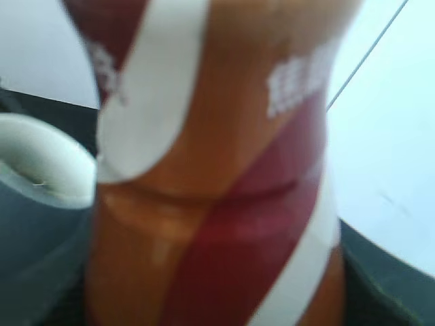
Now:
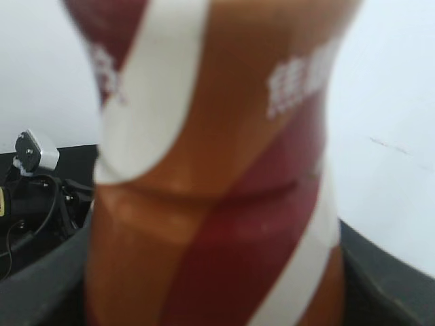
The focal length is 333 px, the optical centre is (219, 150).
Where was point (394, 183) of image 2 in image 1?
[385, 240]
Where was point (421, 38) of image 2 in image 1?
out of view
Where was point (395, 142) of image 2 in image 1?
[398, 202]
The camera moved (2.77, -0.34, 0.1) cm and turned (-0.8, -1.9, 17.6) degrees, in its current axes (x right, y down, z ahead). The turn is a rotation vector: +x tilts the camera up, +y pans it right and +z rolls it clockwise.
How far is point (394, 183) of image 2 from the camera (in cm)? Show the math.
Match in image 1: (385, 240)
Lens distortion: small
Corrected for the turn = (385, 240) rotated by (0.8, 1.9, -17.6) degrees = (418, 180)
Parallax in x = 418 − 394 = 24 px
Pixels from centre = 418 − 219 = 199 px
Depth = (focal length × move right − pixels from centre × move ahead) / parallax = (333 × 2.77 − 199 × 0.1) / 24 = (922.41 − 19.9) / 24 = 902.51 / 24 = 37.6 cm
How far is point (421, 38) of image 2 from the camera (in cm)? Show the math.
Match in image 1: out of view, so can't triangulate
Depth ≈ 33.2 cm
